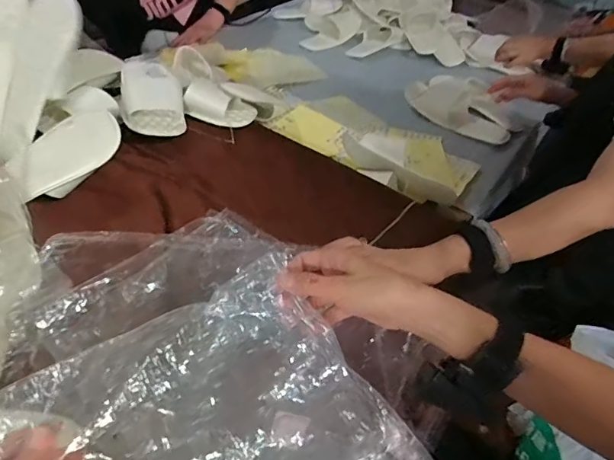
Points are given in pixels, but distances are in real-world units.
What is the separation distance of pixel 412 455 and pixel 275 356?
0.515ft

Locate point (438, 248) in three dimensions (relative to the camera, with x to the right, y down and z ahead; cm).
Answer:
(14.9, 2.1, 51.2)

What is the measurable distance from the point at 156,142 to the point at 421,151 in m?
0.57

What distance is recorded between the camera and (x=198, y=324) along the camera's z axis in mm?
412

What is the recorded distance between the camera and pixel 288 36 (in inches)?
57.00

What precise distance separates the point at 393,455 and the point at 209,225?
1.170 feet

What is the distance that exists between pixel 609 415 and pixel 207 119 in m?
0.72

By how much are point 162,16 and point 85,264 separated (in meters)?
1.19

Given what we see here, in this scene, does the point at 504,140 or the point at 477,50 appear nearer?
the point at 504,140

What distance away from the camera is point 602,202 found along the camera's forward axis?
516 mm

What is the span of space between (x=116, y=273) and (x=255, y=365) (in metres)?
0.20

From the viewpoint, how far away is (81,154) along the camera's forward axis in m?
0.66

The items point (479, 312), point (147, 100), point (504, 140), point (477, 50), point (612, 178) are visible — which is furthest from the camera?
point (477, 50)

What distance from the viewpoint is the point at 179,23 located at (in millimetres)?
1490

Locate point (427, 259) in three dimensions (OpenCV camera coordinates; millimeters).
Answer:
(135, 33, 509)

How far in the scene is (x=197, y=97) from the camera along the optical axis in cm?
81.9

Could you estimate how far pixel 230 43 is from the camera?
4.665 feet

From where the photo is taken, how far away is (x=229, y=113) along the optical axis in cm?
86.2

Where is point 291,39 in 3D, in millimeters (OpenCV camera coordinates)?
(-48, -602, 1432)

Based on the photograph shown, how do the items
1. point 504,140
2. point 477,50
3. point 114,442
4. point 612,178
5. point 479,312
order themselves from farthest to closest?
point 477,50
point 504,140
point 612,178
point 479,312
point 114,442

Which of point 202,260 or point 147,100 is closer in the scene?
point 202,260

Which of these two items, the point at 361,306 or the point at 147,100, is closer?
the point at 361,306

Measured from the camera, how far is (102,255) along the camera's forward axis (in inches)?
20.84
